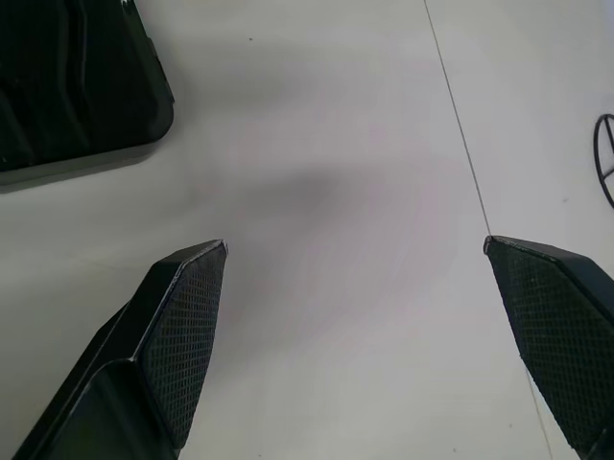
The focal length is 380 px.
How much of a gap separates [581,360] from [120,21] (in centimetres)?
18.5

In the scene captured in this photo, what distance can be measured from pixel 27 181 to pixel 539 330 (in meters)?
0.166

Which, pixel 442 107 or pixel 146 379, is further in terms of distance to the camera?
pixel 442 107

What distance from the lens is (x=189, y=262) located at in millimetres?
77

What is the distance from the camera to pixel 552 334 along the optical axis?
0.242 ft

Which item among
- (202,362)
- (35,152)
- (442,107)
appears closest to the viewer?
(202,362)

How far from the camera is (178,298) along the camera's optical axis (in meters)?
0.070

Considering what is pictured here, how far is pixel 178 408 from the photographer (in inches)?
2.67

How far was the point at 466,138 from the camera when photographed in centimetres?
31.3

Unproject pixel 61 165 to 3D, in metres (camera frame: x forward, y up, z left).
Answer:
(0.143, 0.025, 0.092)

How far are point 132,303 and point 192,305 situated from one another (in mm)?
13

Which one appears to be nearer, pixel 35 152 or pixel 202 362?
pixel 202 362

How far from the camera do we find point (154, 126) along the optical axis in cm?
15.4

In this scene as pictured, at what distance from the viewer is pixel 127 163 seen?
0.156 meters

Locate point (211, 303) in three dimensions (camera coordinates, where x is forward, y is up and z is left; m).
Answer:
(0.090, -0.018, 0.022)

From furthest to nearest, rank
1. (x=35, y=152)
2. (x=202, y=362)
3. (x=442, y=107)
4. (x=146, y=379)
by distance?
(x=442, y=107), (x=35, y=152), (x=202, y=362), (x=146, y=379)

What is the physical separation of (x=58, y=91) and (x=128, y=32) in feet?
0.127

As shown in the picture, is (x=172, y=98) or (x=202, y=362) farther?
(x=172, y=98)

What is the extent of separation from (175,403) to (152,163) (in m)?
0.119

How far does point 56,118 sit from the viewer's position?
13.6 cm

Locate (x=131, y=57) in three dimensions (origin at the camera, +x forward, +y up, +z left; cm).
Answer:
(15.3, 7.0, 7.0)

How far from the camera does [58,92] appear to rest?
13.7cm
